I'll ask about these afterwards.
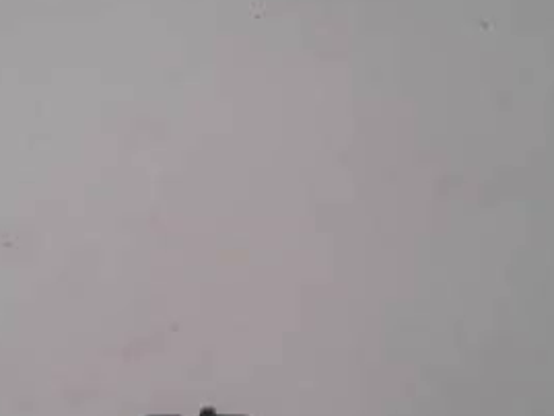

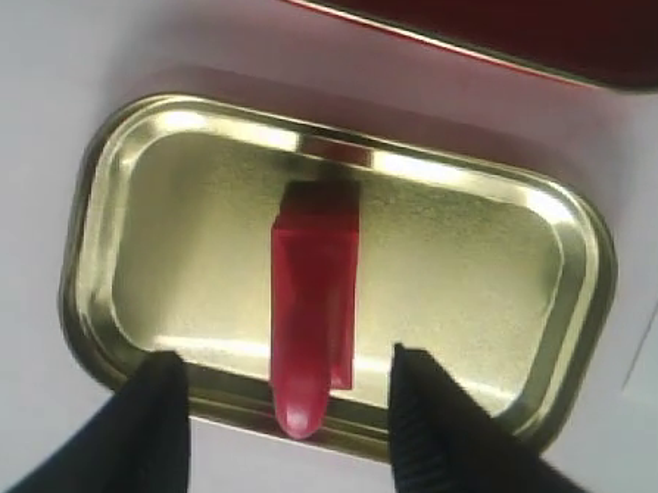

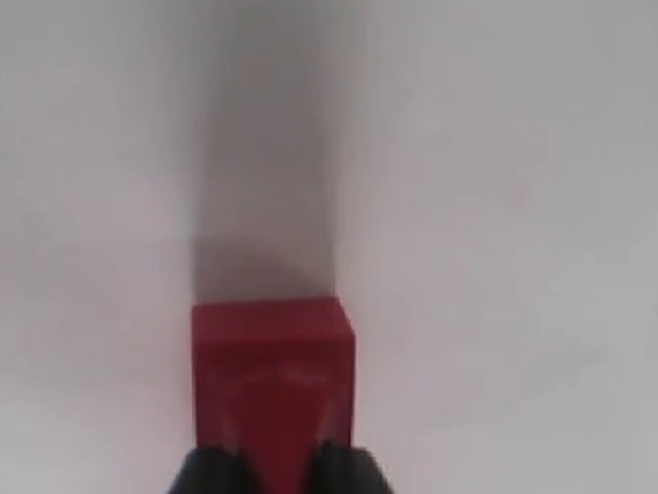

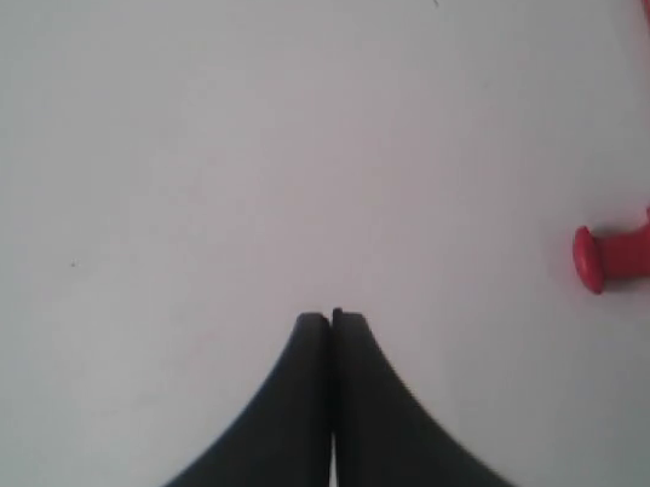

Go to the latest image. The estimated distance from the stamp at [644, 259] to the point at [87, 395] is 232 mm.
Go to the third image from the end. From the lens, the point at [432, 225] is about 190 mm away.
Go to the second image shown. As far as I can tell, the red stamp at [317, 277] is 168 mm from the camera.
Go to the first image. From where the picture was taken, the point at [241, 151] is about 349 mm away.
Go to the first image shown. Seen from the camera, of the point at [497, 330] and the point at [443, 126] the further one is the point at [443, 126].
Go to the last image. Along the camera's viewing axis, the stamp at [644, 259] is 246 mm out.
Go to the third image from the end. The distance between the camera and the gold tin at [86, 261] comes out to 190 mm.
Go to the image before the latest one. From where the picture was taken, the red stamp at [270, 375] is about 116 mm away.
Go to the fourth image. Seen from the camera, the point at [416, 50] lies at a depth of 279 mm.
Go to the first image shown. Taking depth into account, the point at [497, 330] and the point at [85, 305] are 118 mm apart.
